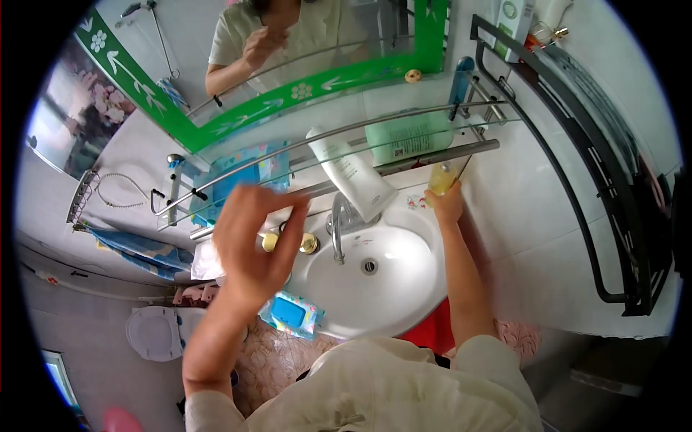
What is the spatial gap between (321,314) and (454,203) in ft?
1.527

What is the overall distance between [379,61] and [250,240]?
0.285 m

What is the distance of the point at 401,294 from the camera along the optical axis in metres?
0.628

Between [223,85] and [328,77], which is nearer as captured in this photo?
[328,77]

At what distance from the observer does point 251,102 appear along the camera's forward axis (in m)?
0.247

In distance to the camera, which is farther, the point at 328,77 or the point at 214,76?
the point at 214,76

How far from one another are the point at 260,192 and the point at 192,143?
256mm

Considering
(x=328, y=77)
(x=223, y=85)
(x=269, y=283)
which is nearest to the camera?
(x=269, y=283)

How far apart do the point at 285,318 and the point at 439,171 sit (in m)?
0.581

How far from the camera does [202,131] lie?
10.25 inches

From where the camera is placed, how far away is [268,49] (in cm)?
29.9

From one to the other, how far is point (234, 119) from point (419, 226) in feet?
1.827

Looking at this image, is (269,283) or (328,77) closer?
(269,283)

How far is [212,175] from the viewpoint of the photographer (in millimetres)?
331

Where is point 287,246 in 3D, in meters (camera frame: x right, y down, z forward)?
(-0.051, 0.019, 0.168)

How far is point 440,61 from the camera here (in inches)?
9.54

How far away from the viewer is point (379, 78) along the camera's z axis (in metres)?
0.273

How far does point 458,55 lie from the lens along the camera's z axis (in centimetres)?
24.2

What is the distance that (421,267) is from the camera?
0.627 meters

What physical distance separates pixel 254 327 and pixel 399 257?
1.304 m

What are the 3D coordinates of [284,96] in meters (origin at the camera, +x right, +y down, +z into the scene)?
(-0.094, -0.176, 0.261)

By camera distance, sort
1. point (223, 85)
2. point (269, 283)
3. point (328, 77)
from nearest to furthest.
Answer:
1. point (269, 283)
2. point (328, 77)
3. point (223, 85)

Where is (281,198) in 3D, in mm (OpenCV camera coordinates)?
(-51, -18, 155)
